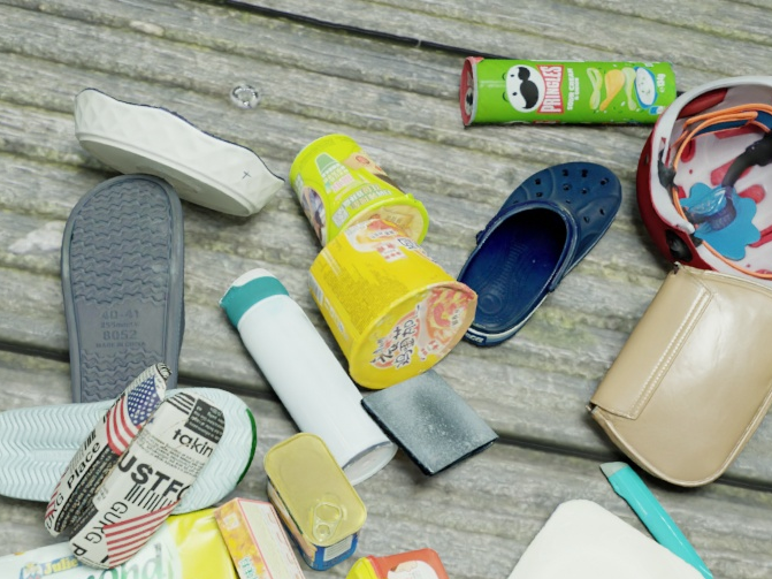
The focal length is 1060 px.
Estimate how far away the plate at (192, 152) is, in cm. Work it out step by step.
Opposite edges: (74, 103), (281, 190)
Real size parallel to the image plane ≈ 21.3 cm
Size in pixels = √((281 - 74)² + (190 - 103)²) = 225 px
Distance from the camera = focal length × real size / size in pixels = 1060 × 21.3 / 225 = 100.3 cm
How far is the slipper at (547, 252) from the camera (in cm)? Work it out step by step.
Opposite edges: (611, 171), (463, 338)
Real size parallel to the image plane ≈ 22.7 cm
Size in pixels = √((611 - 463)² + (338 - 171)²) = 223 px
Distance from the camera = focal length × real size / size in pixels = 1060 × 22.7 / 223 = 107.9 cm
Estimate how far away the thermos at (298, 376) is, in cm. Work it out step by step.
Opposite edges: (240, 276), (374, 474)
Real size parallel to the image plane ≈ 22.5 cm
Size in pixels = √((374 - 240)² + (474 - 276)²) = 239 px
Distance from the camera = focal length × real size / size in pixels = 1060 × 22.5 / 239 = 99.8 cm
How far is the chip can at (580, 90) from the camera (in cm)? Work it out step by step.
Opposite edges: (458, 90), (676, 90)
Real size parallel to the image plane ≈ 24.2 cm
Size in pixels = 676 - 458 = 218 px
Distance from the camera = focal length × real size / size in pixels = 1060 × 24.2 / 218 = 117.7 cm
